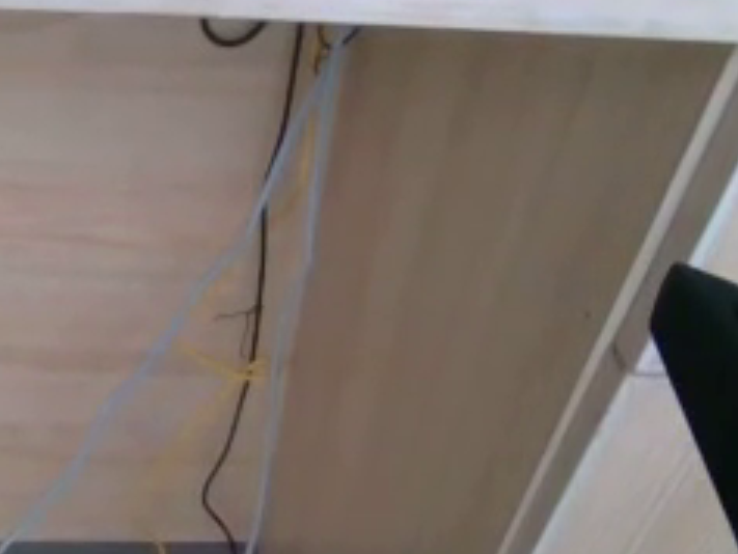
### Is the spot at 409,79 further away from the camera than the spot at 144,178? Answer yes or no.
No.

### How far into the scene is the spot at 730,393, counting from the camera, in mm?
The camera is 125 millimeters from the spot at 730,393.

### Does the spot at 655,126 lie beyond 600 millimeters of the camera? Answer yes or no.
No.

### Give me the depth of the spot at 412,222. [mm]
649 millimeters.

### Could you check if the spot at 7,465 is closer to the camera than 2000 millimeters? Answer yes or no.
Yes.

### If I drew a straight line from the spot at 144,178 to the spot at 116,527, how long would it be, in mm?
The distance is about 508 millimeters.

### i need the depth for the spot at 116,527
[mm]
About 1210 millimeters from the camera.

